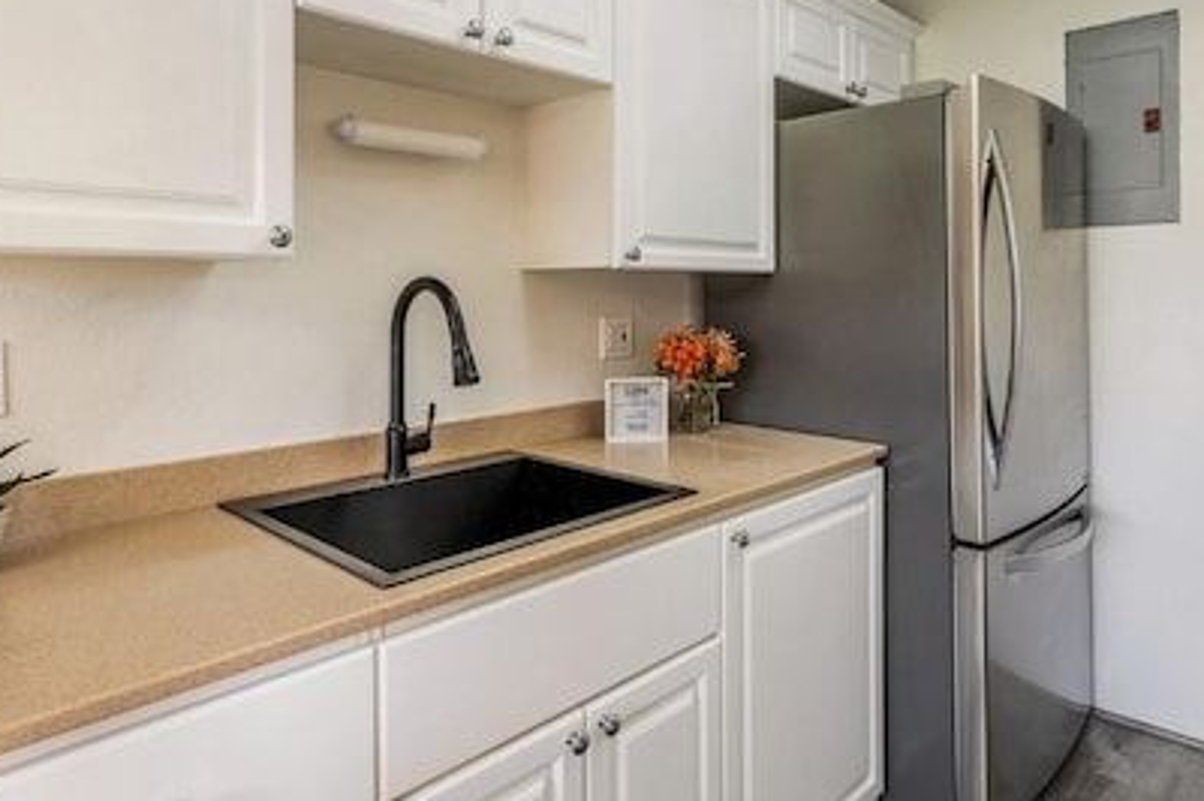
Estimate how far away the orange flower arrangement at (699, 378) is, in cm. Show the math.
Endpoints: (698, 325), (698, 431)
Actual size ≈ 28.2 cm
Size in the image = 431 - 325 = 106 px
Focal length ≈ 810 px
Distance = focal length · actual size / size in the image = 810 · 28.2 / 106 = 215.5 cm
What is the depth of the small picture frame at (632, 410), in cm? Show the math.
Endpoints: (636, 375), (636, 444)
Actual size ≈ 17.5 cm
Size in the image = 444 - 375 = 69 px
Distance = focal length · actual size / size in the image = 810 · 17.5 / 69 = 205.4 cm
